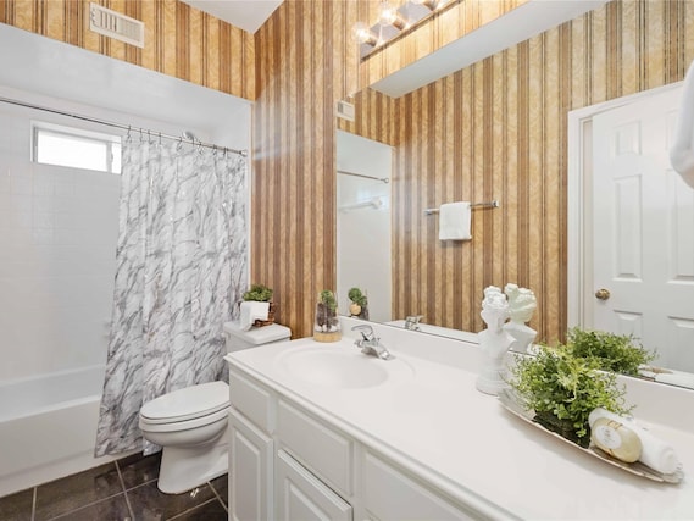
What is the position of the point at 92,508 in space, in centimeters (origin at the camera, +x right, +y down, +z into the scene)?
(-120, 117, 154)

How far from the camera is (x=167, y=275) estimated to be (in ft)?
6.46

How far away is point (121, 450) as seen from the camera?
73.8 inches

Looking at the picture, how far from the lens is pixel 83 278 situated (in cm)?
239

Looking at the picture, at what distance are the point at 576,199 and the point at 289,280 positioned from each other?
1.42 meters

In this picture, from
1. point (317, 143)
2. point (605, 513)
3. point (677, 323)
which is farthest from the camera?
point (317, 143)

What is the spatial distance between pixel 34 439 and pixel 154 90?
2.07 metres

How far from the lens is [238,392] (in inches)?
48.3

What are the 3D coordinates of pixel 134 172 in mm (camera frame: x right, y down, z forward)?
(-1236, -510, 1905)

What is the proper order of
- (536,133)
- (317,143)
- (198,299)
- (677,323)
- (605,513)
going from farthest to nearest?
(198,299) > (317,143) > (536,133) > (677,323) > (605,513)

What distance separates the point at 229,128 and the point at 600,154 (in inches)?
95.3

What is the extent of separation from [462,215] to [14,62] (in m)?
2.51

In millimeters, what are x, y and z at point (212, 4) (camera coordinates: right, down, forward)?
(-800, -1524, 1958)

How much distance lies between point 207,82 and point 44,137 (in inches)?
52.4

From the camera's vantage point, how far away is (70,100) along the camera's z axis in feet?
7.28

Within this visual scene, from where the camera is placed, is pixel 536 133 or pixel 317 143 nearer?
pixel 536 133

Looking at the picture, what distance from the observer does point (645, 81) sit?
803 mm

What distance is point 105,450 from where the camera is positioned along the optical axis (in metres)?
1.82

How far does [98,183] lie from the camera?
2454 millimetres

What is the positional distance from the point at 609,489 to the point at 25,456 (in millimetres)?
2395

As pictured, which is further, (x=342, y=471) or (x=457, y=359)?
(x=457, y=359)

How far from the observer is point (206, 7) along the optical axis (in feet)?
6.54
